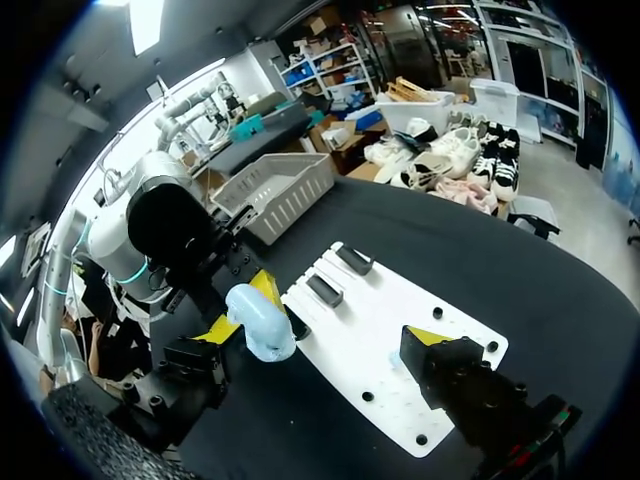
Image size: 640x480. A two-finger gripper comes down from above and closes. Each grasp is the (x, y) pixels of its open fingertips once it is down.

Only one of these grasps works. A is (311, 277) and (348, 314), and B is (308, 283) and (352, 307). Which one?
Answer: A

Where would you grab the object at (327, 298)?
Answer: [[327, 321], [353, 286]]

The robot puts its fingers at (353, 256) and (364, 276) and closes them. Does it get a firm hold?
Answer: No

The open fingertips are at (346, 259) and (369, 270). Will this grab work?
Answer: No

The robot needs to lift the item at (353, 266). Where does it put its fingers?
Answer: [[347, 275], [367, 254]]

